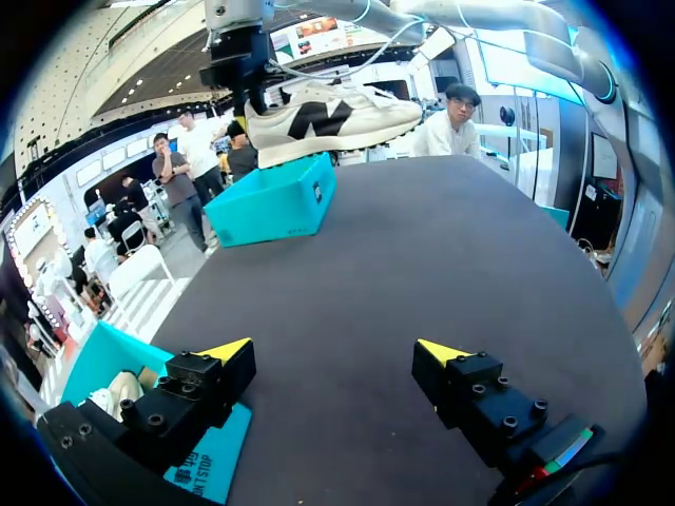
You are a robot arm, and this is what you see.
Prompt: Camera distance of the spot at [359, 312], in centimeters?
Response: The camera sees the spot at [359, 312] at a depth of 32.4 centimeters.

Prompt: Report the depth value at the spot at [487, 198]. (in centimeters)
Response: The depth of the spot at [487, 198] is 50.9 centimeters.

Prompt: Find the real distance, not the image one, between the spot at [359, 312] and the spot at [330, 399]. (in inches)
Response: The spot at [359, 312] and the spot at [330, 399] sit about 5.4 inches from each other.

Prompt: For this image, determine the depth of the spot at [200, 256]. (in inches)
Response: The range from the camera to the spot at [200, 256] is 98.6 inches.

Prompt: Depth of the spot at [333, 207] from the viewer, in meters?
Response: In camera coordinates, the spot at [333, 207] has a depth of 0.650 meters.

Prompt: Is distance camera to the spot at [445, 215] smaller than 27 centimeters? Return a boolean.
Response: false

